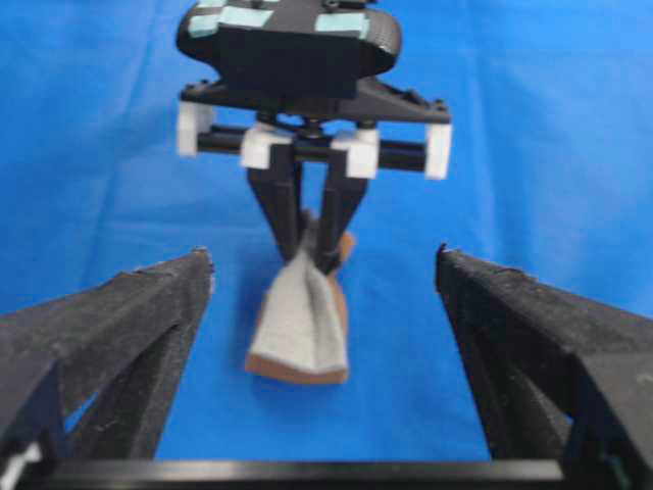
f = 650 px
Which one is more in the foreground, the surface at column 282, row 423 or the surface at column 574, row 435?
1: the surface at column 574, row 435 2: the surface at column 282, row 423
1
What depth would a depth sensor at the camera report for the surface at column 297, row 272?
1: 40 in 2: 67 in 3: 24 in 4: 14 in
4
How far is the surface at column 314, row 149 from me, looking through this camera?
1: 22 in 2: 13 in
2
Is the surface at column 557, row 94 or is the surface at column 370, row 45 the farther one from the camera?
1: the surface at column 370, row 45 2: the surface at column 557, row 94
2
From where this photo was taken, how far away is the surface at column 239, row 139?
1: 13 in 2: 9 in 3: 6 in 4: 4 in
1
Please compute the straight-line distance between the surface at column 282, row 423 and the surface at column 557, row 94.
1: 7 in 2: 12 in
2
